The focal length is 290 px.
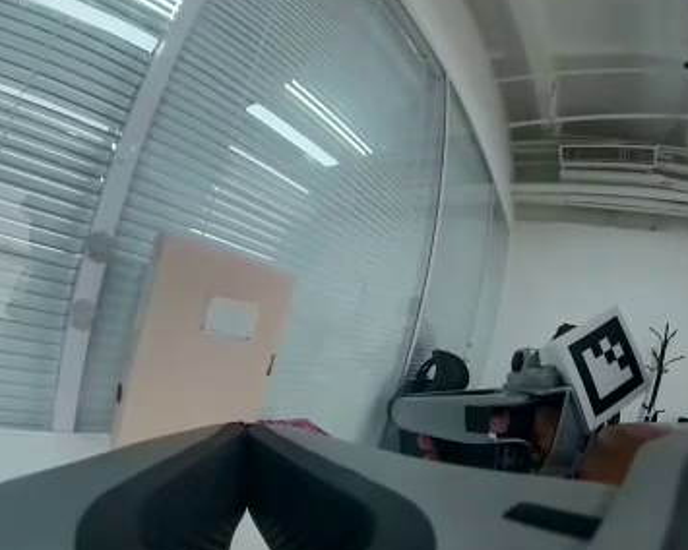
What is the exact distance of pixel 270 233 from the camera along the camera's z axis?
1.857 ft

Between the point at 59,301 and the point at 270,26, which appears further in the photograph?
the point at 270,26

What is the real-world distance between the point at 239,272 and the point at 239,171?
21.1 cm

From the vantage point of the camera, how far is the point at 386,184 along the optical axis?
0.904 meters

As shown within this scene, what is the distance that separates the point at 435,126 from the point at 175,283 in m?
1.244

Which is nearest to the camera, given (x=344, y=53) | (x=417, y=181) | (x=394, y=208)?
(x=344, y=53)

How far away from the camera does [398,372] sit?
1.126m

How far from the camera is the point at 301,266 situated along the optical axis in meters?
0.645

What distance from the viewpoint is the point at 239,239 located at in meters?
0.508

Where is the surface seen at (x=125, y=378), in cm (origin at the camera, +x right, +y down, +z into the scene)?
(-27.3, 13.8, 29.1)

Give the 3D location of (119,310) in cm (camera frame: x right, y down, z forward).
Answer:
(-32.6, 5.4, 34.2)

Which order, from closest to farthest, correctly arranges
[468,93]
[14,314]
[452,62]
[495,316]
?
[14,314]
[452,62]
[468,93]
[495,316]

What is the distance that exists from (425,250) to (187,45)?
102.0cm

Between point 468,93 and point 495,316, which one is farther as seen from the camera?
point 495,316

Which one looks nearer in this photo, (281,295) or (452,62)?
(281,295)

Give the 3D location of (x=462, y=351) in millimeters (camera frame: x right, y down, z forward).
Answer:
(784, 485, 1935)

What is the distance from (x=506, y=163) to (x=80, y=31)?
306.9 centimetres

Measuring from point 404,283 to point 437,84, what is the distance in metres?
0.939

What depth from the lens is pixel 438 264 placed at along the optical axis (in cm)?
128.9

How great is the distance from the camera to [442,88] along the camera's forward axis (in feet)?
4.272

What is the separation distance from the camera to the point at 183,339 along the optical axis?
33.9cm

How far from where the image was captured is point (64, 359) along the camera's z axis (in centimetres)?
25.8

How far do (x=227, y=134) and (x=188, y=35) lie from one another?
191 millimetres
